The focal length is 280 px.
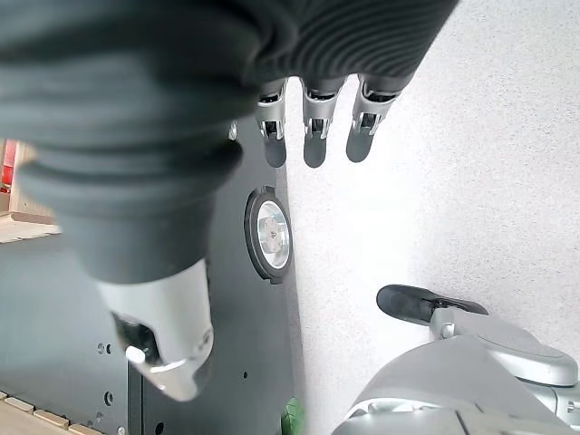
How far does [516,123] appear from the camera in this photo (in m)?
0.537

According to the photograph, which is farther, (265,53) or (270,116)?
(270,116)

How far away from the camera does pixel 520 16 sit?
55.2 cm

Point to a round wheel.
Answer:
(269, 234)

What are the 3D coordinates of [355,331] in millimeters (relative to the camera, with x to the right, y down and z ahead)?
(170, 214, 613)

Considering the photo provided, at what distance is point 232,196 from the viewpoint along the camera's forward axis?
18.43 inches

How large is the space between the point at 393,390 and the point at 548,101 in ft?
2.138

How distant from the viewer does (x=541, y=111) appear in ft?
1.717

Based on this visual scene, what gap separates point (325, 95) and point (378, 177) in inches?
20.00

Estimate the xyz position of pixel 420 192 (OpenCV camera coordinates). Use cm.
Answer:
(29.6, -7.9, 58.7)

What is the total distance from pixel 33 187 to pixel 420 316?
0.592 meters

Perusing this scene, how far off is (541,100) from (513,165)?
131 millimetres

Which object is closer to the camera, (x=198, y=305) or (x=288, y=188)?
(x=198, y=305)

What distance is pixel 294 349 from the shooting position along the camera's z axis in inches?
26.12

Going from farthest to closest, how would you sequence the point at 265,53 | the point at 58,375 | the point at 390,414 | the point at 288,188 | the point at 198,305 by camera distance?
the point at 288,188 → the point at 58,375 → the point at 390,414 → the point at 198,305 → the point at 265,53

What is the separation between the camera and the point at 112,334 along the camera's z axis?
0.293 meters

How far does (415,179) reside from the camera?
1.946ft

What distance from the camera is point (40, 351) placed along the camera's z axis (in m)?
0.342
